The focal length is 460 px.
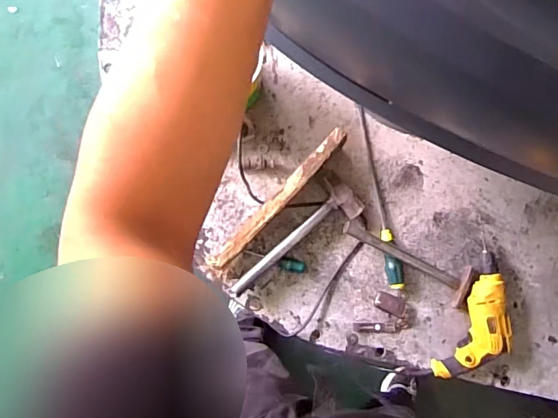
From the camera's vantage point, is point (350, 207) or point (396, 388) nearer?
point (350, 207)

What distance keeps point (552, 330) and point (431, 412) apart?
604mm

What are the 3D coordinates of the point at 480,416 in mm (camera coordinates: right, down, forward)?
(676, 695, 1466)

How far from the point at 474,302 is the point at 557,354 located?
0.252 meters

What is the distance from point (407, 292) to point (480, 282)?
0.154m

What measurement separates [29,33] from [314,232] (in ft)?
3.600

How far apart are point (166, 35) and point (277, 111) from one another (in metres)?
0.725

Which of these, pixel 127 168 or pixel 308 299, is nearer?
pixel 127 168

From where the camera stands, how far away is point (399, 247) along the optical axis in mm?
973

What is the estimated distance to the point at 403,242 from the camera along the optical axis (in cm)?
97.6

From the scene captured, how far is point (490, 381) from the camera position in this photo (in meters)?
0.971

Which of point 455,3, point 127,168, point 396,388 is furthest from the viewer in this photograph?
point 396,388

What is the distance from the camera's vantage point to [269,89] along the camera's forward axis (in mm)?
980

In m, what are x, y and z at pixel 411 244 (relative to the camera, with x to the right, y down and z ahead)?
(0.289, 0.077, 0.979)

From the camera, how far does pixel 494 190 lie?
39.10 inches

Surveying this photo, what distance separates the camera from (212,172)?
1.054 ft

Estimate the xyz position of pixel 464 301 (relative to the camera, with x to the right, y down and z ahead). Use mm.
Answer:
(403, 200, 963)

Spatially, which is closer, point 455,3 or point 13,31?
point 455,3

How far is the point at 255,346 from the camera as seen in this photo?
1234mm

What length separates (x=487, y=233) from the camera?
98.8cm

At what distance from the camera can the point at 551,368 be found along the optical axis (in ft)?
3.214

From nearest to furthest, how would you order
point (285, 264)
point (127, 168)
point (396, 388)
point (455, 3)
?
point (127, 168) → point (455, 3) → point (285, 264) → point (396, 388)

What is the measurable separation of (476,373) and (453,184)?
42.1 cm
